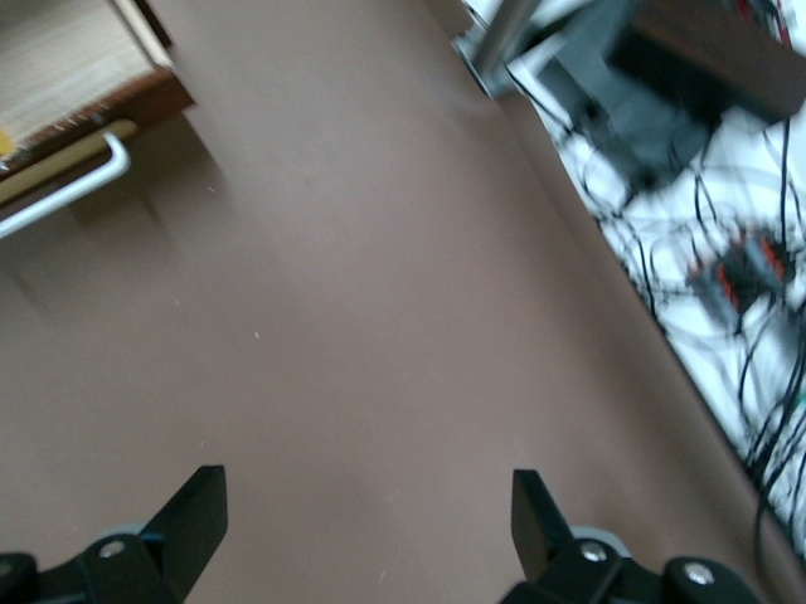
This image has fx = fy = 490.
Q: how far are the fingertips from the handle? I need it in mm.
429 mm
